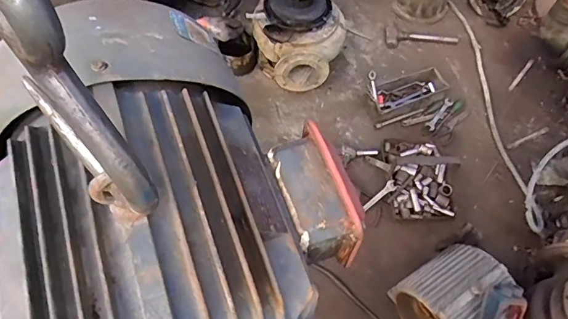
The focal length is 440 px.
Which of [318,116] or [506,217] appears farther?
[318,116]

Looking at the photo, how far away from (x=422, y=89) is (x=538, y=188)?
543 millimetres

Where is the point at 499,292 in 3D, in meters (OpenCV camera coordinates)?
(0.517, 0.318, 1.044)

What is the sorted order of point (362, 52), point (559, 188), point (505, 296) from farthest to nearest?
point (362, 52) > point (559, 188) > point (505, 296)

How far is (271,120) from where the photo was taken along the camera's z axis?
167.1 centimetres

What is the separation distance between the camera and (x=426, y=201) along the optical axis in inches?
57.39

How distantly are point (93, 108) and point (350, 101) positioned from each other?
1.56 m

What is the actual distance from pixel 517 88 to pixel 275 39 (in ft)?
3.25

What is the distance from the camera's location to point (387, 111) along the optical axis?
1645 millimetres

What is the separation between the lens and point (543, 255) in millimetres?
1285

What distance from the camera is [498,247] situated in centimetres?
141.6

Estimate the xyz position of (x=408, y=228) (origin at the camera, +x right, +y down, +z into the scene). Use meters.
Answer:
(0.395, 0.218, 1.386)

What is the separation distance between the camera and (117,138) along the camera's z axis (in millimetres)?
198

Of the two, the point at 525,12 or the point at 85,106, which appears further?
the point at 525,12

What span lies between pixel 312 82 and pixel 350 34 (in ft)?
1.46

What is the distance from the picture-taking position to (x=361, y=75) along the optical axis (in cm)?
175.3

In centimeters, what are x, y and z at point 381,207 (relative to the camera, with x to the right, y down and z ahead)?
(32.8, 16.2, 146.3)

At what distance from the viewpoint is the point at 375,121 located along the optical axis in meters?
1.63

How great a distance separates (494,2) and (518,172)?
82.9 centimetres

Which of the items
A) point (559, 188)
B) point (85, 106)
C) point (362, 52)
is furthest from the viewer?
point (362, 52)

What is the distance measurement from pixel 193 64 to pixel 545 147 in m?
1.54

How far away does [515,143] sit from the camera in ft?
5.23

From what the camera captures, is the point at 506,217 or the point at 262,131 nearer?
the point at 506,217
